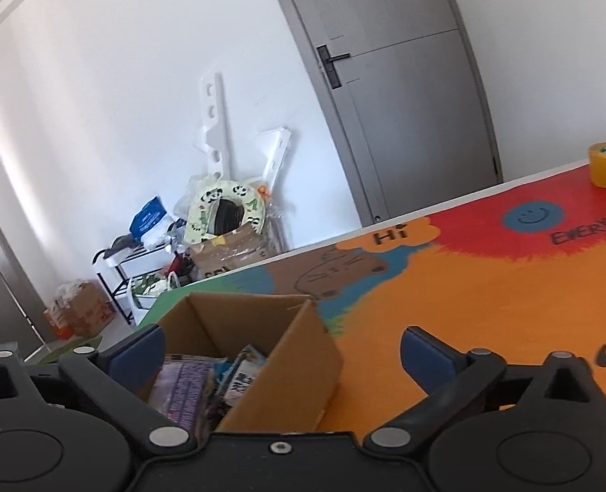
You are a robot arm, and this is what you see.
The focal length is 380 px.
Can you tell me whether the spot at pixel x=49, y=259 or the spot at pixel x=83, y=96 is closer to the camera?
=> the spot at pixel x=83, y=96
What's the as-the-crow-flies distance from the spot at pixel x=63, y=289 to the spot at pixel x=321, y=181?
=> 1.94 meters
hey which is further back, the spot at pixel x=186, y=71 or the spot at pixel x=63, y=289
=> the spot at pixel x=63, y=289
